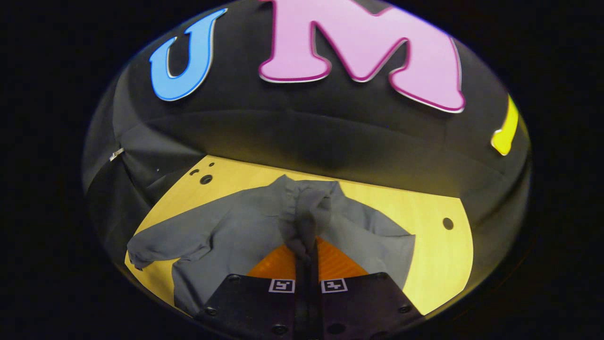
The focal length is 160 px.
In terms of distance from the camera, does the surface at column 238, row 268 exceed the surface at column 211, row 182? No
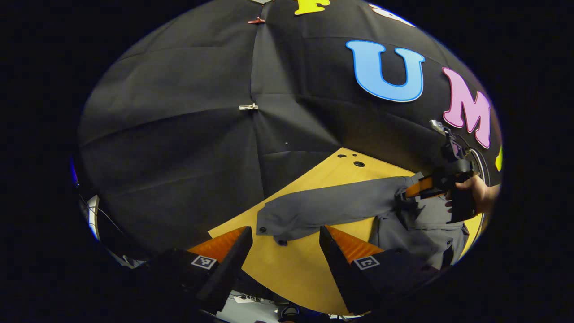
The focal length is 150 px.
In terms of distance from the camera, does the surface at column 409, row 174 exceed the sleeve located at column 323, row 208? Yes
